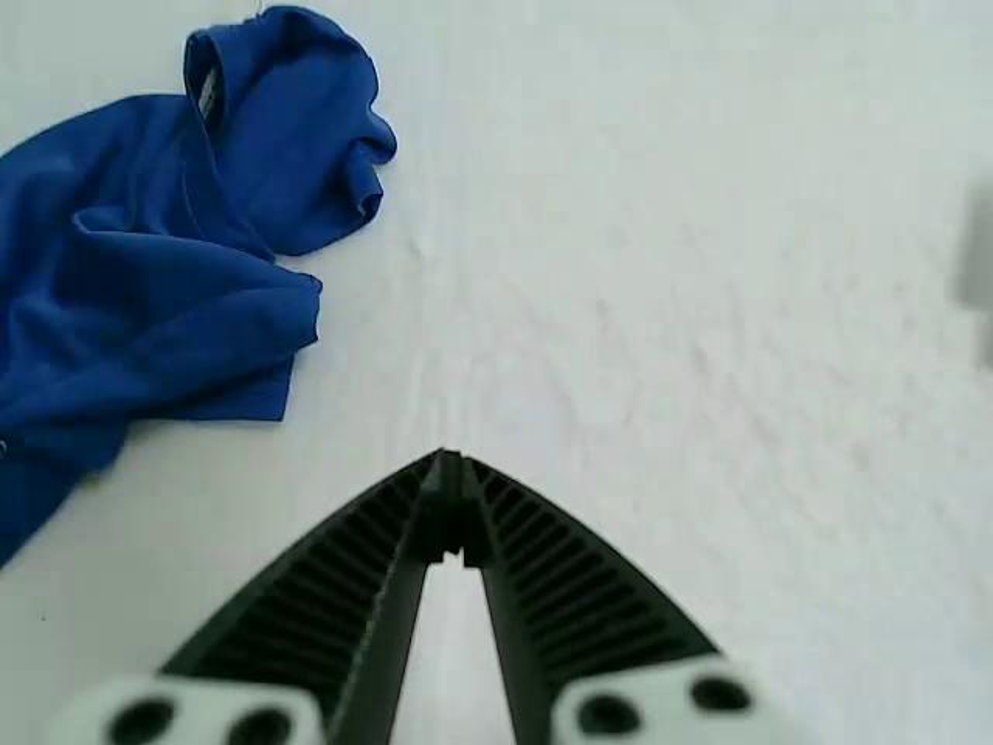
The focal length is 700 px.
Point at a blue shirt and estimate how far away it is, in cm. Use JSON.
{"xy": [157, 280], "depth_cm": 27.7}
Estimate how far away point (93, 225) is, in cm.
28.8
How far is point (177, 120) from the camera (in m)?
0.30
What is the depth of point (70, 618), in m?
0.30
